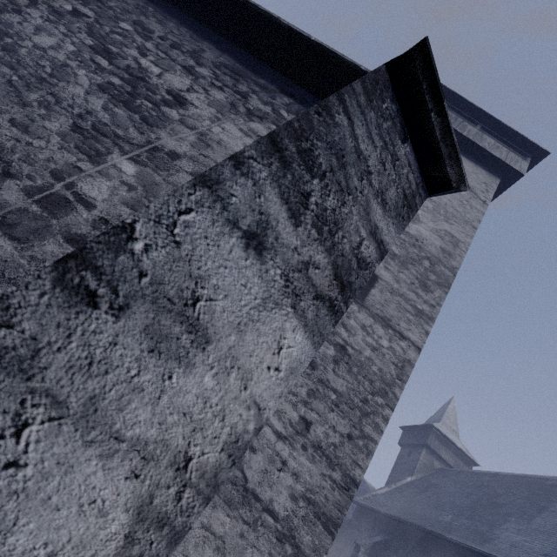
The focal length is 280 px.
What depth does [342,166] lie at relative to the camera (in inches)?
38.7

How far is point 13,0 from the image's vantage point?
3.20 m

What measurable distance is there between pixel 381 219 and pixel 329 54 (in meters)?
3.11

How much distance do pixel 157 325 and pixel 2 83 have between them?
345 cm

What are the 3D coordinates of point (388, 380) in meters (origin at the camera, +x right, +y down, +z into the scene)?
(1.77, 1.64, 4.47)

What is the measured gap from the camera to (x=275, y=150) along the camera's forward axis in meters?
0.79

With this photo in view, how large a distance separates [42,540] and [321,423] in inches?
156

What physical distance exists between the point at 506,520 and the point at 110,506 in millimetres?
18672

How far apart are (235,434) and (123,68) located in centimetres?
387

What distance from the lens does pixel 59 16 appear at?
324 centimetres

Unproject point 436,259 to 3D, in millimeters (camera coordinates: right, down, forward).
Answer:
(3463, -410, 6105)

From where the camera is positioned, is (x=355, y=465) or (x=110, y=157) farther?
(x=355, y=465)

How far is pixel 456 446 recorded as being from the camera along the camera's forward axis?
72.6 feet

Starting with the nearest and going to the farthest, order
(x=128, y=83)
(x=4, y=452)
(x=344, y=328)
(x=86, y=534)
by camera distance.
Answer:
1. (x=4, y=452)
2. (x=86, y=534)
3. (x=128, y=83)
4. (x=344, y=328)

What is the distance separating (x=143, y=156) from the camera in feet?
7.97

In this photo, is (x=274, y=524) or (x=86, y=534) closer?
(x=86, y=534)

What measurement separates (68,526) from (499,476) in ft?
79.5

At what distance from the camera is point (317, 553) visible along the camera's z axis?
322 centimetres

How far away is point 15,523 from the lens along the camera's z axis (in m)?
0.43

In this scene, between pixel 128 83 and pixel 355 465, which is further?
pixel 355 465

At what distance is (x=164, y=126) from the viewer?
2689 mm

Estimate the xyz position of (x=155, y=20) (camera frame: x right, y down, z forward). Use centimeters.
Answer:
(-165, -345, 372)

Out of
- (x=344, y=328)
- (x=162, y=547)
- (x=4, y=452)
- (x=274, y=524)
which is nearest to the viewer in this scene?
(x=4, y=452)
